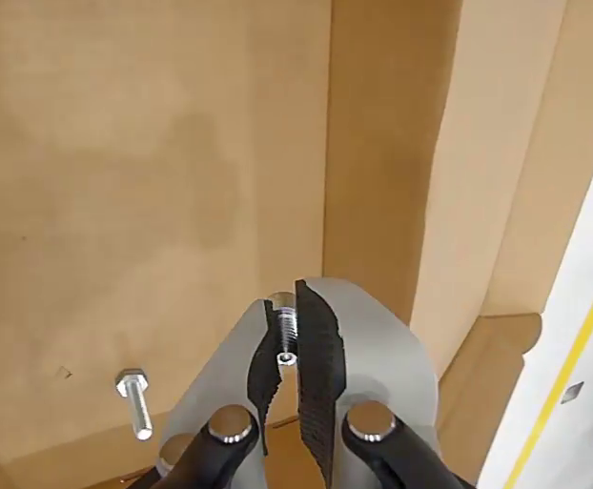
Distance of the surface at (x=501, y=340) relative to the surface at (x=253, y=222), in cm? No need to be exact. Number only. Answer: 28
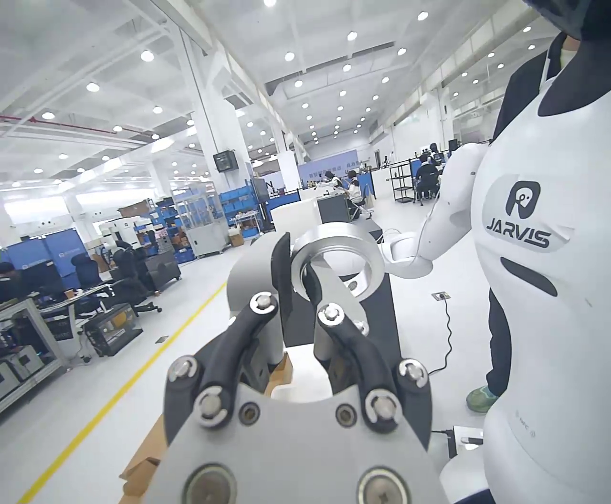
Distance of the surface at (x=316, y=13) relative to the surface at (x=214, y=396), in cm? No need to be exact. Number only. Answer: 807
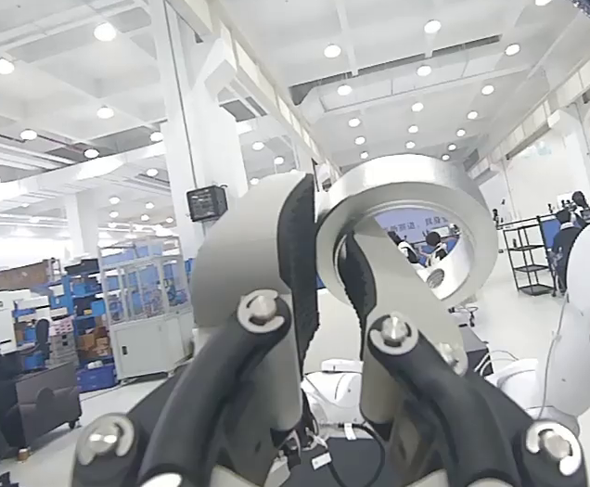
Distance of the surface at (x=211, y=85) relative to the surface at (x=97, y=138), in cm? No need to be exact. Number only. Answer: 332
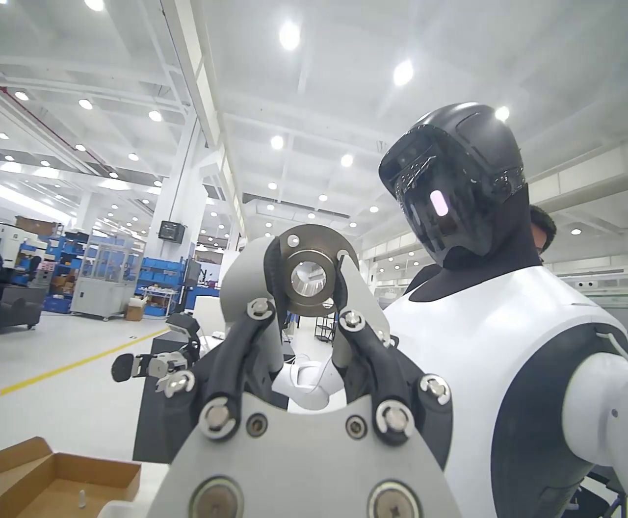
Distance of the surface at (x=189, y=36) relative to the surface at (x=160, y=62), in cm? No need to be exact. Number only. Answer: 129
